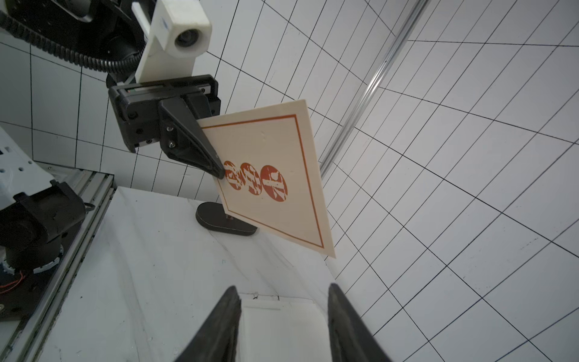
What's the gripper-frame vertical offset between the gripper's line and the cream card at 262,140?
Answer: 0.047 m up
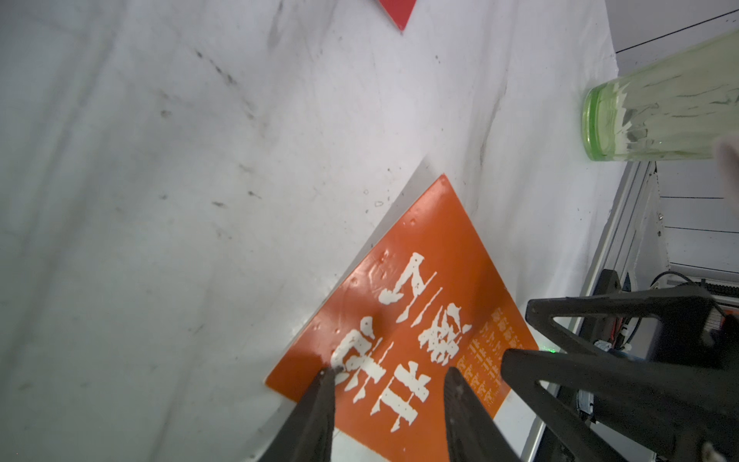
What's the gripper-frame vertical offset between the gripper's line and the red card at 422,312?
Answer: 0.003 m up
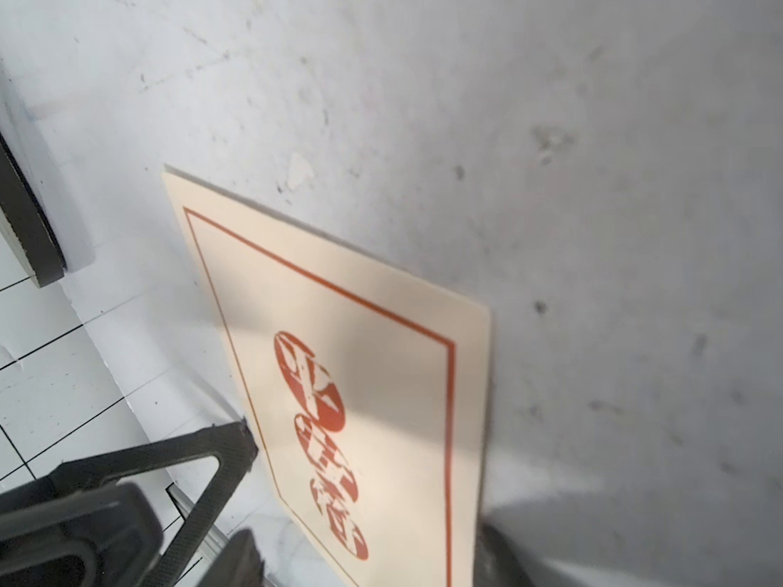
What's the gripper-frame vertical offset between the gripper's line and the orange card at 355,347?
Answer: 0.032 m up
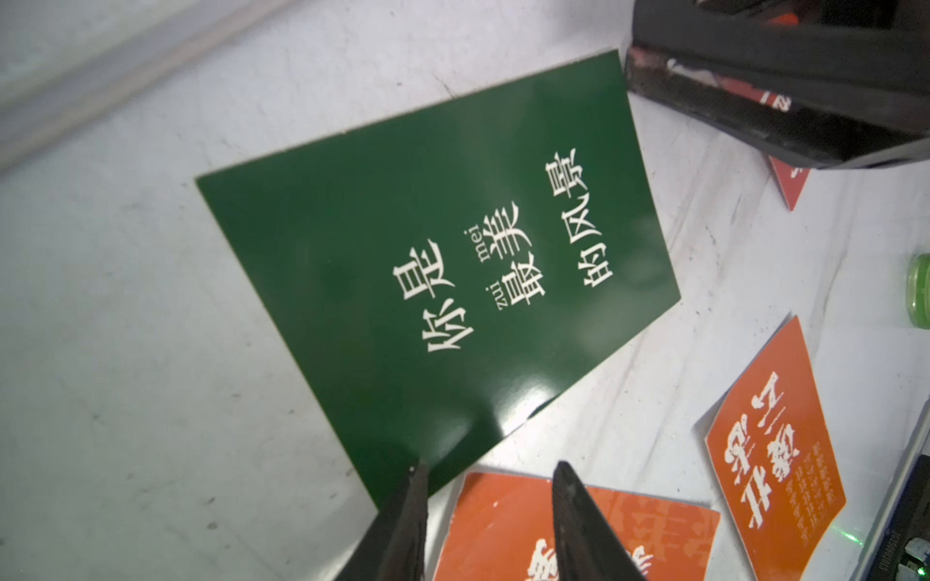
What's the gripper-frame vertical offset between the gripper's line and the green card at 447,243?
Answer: 0.055 m up
